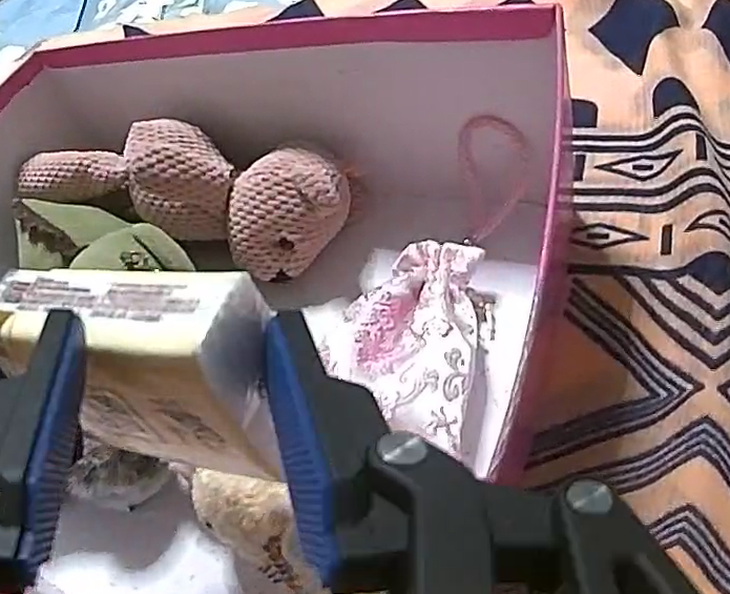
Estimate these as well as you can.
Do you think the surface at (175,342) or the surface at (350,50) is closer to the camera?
surface at (175,342)
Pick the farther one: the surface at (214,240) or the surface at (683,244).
surface at (214,240)
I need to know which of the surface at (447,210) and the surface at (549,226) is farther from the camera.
surface at (447,210)
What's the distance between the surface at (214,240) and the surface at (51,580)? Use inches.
7.2
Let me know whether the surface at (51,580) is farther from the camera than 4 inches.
yes
